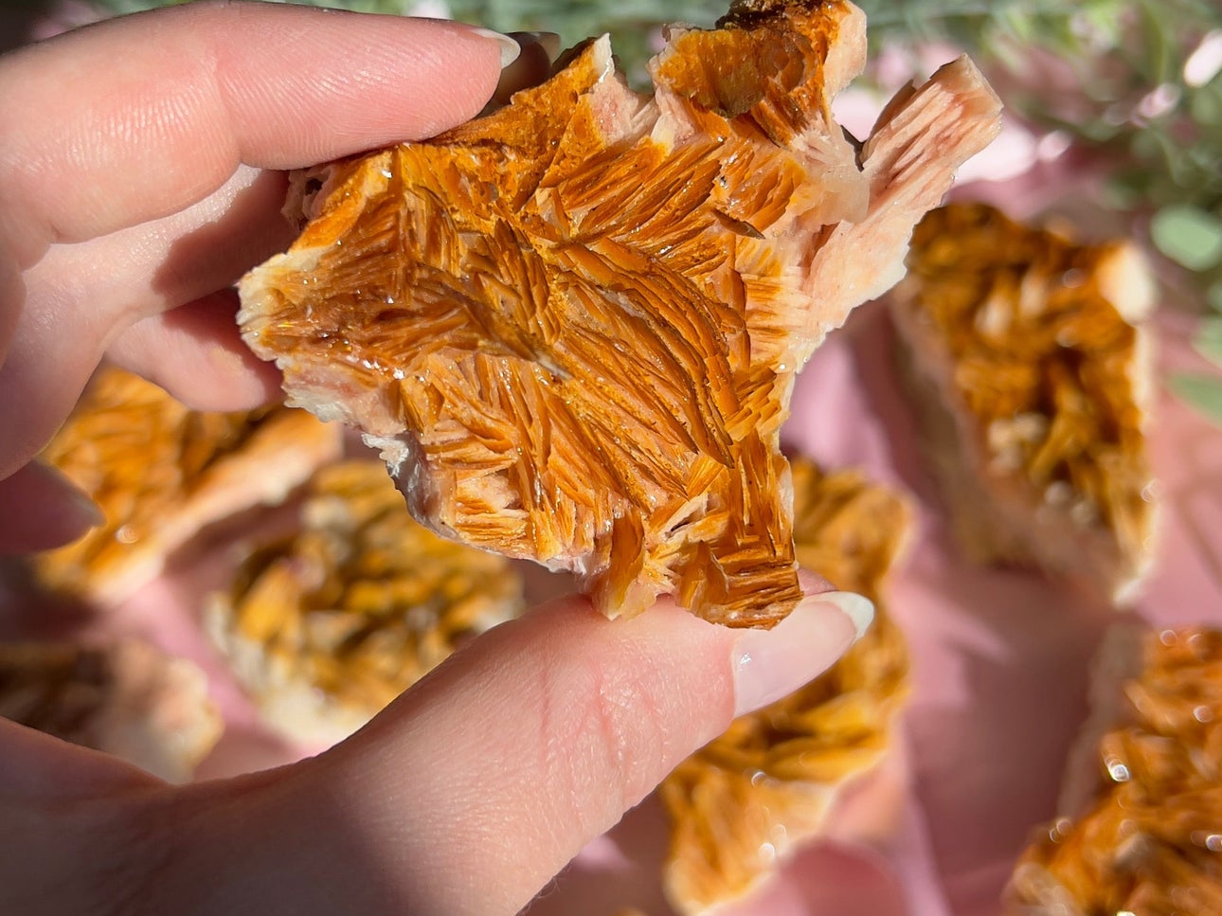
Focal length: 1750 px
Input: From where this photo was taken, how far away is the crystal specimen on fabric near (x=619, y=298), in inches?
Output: 6.6 inches
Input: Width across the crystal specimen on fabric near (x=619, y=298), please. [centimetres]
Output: 6.9 centimetres
